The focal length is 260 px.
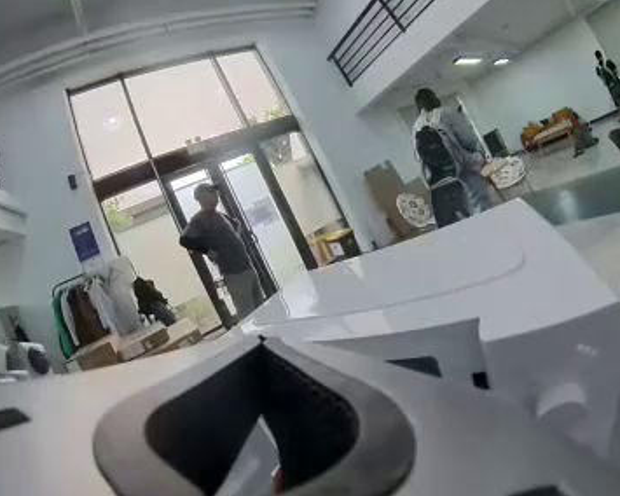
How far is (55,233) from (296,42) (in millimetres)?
5201

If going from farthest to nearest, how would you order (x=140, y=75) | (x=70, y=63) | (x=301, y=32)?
(x=301, y=32) → (x=140, y=75) → (x=70, y=63)

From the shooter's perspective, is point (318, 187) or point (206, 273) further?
point (318, 187)

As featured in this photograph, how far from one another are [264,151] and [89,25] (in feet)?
11.757

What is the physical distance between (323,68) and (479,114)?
4759mm

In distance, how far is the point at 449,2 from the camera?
92.80 inches

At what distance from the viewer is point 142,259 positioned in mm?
3186

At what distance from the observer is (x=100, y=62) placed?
268.1 centimetres

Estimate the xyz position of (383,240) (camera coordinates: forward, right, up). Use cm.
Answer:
(459.3, 127.7, 12.3)

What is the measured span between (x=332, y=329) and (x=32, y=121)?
185.54 inches

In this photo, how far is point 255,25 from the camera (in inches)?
150.30

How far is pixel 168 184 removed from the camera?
3.368 meters

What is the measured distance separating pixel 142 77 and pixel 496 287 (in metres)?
4.941

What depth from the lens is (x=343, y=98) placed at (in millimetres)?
4502

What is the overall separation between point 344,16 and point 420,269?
17.339 feet

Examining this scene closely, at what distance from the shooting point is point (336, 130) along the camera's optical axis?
4.387m

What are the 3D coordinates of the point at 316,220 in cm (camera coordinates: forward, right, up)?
(443.5, 12.2, 45.2)

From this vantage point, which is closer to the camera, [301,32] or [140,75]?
[140,75]

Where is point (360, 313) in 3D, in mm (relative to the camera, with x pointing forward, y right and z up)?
(281, 54, -69)

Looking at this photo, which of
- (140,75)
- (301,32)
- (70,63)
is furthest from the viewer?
(301,32)

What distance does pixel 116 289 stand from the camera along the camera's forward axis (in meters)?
2.560

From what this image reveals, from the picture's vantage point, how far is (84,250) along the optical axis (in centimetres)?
257.9
